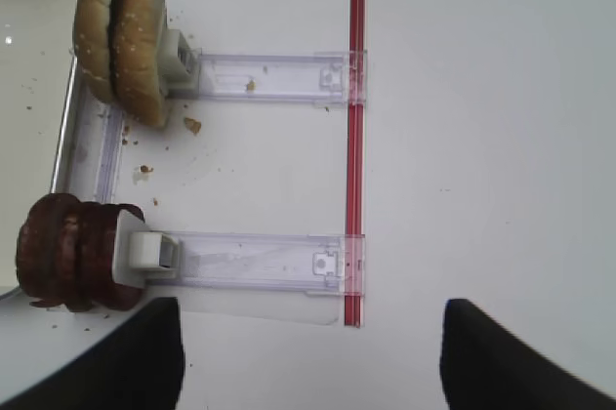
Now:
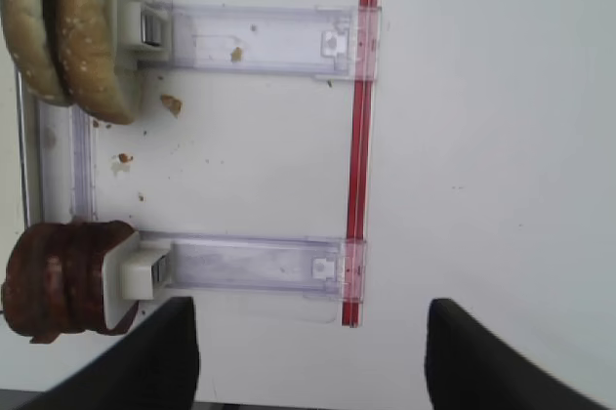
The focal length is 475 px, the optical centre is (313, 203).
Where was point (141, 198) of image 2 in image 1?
[155, 203]
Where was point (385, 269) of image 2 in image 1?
[383, 267]
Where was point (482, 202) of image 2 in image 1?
[468, 202]
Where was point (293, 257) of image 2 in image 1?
[294, 256]
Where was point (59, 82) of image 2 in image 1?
[109, 65]
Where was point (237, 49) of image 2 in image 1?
[251, 82]
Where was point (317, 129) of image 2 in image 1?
[316, 142]
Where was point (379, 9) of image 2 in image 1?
[365, 52]
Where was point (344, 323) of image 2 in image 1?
[346, 324]
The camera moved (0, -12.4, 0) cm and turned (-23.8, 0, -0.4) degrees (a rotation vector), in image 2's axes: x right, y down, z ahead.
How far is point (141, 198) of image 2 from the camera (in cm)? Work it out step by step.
Match in image 1: (155, 203)
Lens distortion: small
Corrected for the turn = (155, 203) rotated by (23.8, 0, 0.4) degrees = (141, -8)
Disparity in y = -8 - 198 = -206 px
Pixels from centre = -8 - 203 = -211 px
Depth = (focal length × move down - pixels from centre × move ahead) / disparity = (475 × (-12.4) - (-211) × 0) / (-206) = (-5890 - 0) / (-206) = -5890 / (-206) = 28.6 cm
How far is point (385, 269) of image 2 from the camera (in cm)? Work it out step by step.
Match in image 1: (383, 267)
Lens distortion: small
Corrected for the turn = (383, 267) rotated by (23.8, 0, 0.4) degrees = (385, 66)
Disparity in y = 66 - 269 = -203 px
Pixels from centre = 66 - 203 = -137 px
Depth = (focal length × move down - pixels from centre × move ahead) / disparity = (475 × (-12.4) - (-137) × 0) / (-203) = (-5890 - 0) / (-203) = -5890 / (-203) = 29.0 cm
